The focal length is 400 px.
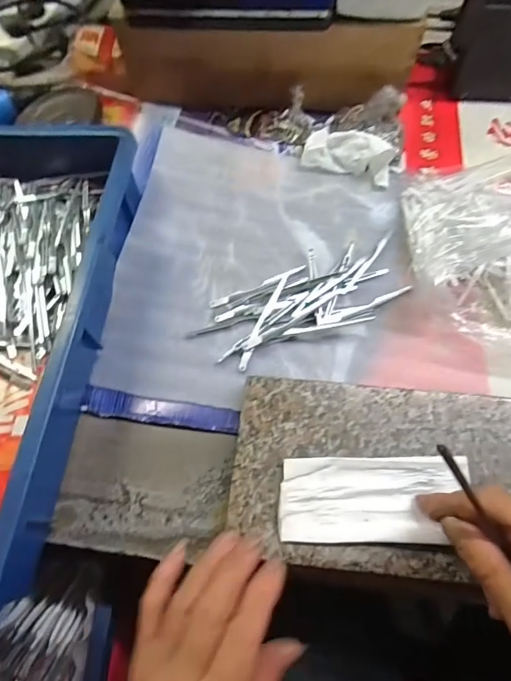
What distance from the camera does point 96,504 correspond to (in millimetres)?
326

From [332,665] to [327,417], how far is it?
325 mm

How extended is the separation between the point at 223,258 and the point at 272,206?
0.273 feet

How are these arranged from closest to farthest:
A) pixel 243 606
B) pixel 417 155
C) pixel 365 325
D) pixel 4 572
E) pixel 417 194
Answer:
pixel 243 606
pixel 4 572
pixel 365 325
pixel 417 194
pixel 417 155

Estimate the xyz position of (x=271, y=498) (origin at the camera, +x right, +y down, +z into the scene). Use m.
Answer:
(0.011, 0.115, 0.291)

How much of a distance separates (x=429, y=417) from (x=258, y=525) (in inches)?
6.02

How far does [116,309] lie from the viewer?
396 millimetres

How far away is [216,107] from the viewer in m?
0.527

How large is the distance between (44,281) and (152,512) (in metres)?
0.240

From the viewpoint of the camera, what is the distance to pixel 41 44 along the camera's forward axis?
573 mm

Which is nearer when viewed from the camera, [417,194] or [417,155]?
[417,194]

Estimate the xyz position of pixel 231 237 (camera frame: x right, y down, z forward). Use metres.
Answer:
(-0.026, -0.111, 0.434)

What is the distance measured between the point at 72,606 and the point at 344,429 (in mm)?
329

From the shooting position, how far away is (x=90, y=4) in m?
0.553

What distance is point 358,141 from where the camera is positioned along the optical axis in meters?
0.438

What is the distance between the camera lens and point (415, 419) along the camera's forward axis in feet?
1.022

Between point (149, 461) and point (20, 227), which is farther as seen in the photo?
point (20, 227)

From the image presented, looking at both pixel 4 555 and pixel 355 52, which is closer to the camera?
pixel 4 555

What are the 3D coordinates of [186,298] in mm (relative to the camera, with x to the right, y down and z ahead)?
(-69, -42, 404)

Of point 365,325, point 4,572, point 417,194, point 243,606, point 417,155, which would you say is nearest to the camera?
point 243,606

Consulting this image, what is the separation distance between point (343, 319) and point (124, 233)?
0.780ft

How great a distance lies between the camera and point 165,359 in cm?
37.5

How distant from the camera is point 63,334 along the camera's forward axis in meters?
0.307
